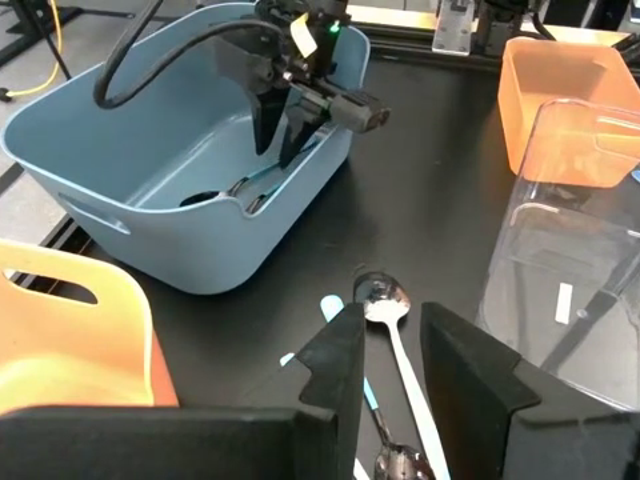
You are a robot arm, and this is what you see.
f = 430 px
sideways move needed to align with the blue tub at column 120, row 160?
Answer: left by 22.7cm
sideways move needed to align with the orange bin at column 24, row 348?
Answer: left by 23.6cm
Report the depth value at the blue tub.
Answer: about 40.2cm
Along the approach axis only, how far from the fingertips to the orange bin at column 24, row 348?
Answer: about 15.5cm
